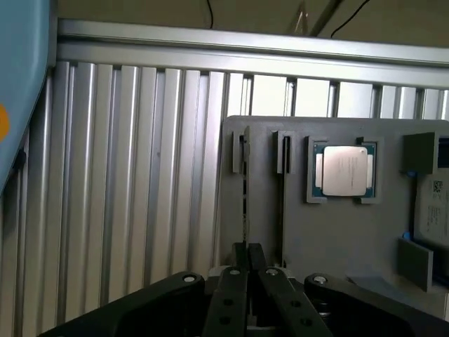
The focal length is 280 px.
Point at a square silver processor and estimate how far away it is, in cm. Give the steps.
Position in the image: (345, 163)
Opposite edges: (345, 146), (345, 195)
Size in the image = 195 - 146 = 49 px
Actual size ≈ 4.2 cm
Depth = focal length · actual size / size in the image = 280 · 4.2 / 49 = 24.0 cm
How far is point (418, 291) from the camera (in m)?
0.25
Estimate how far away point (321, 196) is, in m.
0.24
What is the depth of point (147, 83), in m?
0.25
